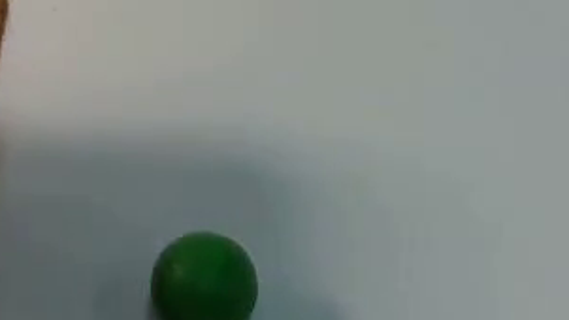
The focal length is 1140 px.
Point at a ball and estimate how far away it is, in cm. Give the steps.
Pixel: (202, 285)
Edges: (149, 289), (257, 289)
Size in the image = 257 - 149 = 108 px
Physical size ≈ 4.3 cm
Distance = focal length * physical size / size in the image = 1140 * 4.3 / 108 = 45.4 cm
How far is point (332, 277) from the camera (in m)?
0.499
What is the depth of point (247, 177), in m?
0.539
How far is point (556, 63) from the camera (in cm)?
59.3
